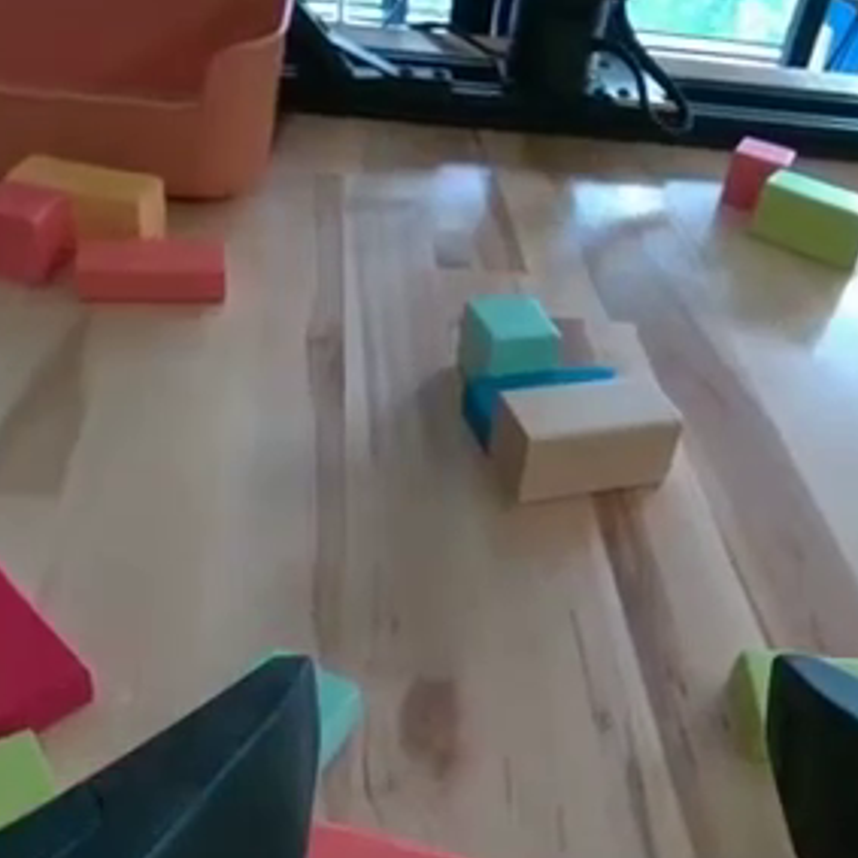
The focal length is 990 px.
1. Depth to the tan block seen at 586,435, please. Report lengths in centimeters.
33.7
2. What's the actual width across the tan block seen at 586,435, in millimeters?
36
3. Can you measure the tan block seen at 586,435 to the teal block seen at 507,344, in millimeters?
58
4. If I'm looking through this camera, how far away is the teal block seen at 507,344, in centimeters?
37.3
